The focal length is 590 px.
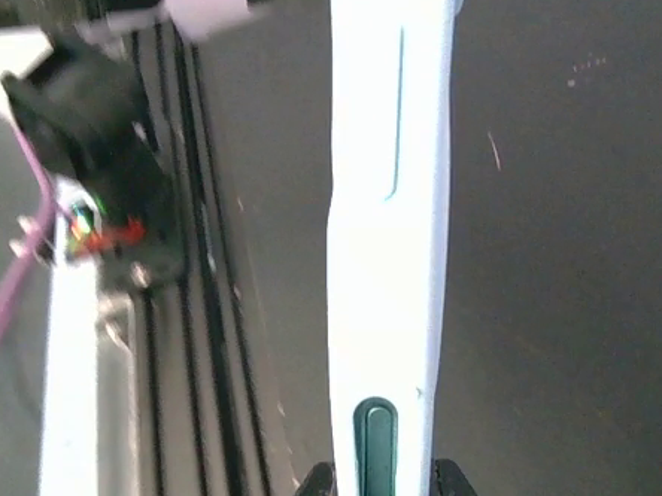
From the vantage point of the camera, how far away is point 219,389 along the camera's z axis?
1.345 ft

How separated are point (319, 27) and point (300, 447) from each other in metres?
0.46

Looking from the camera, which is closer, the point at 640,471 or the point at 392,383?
the point at 392,383

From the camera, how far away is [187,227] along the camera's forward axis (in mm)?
505

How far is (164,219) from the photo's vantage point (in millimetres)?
507

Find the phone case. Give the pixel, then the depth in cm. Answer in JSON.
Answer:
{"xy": [418, 227], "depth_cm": 6.2}

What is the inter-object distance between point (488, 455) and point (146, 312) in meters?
0.28

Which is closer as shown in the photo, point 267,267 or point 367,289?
point 367,289

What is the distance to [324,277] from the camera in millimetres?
446

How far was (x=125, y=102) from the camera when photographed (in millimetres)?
436

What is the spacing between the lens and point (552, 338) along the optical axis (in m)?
0.37

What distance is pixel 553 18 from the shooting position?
0.57 meters

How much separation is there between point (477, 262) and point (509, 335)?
64 millimetres

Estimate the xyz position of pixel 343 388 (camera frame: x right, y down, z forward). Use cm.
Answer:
(0.2, 1.6, 6.7)

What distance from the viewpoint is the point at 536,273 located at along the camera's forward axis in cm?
40.4

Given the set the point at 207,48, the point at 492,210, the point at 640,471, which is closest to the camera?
the point at 640,471

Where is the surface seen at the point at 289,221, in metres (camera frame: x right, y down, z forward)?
(-0.033, -0.022, 0.491)

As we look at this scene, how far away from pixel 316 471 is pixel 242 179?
468 mm
